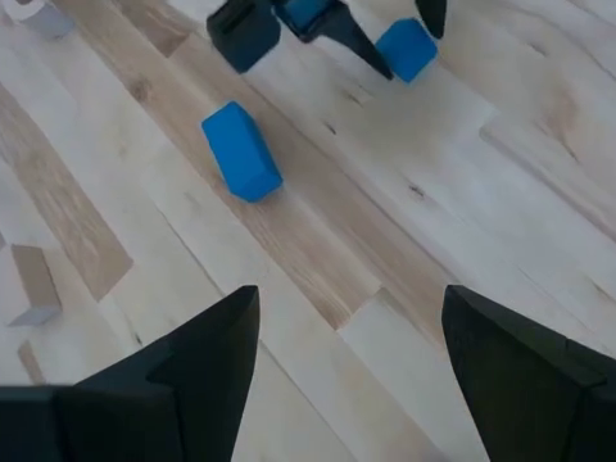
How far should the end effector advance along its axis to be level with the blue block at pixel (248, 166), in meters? 0.182
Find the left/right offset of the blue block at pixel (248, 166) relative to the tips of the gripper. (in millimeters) 55 to the left
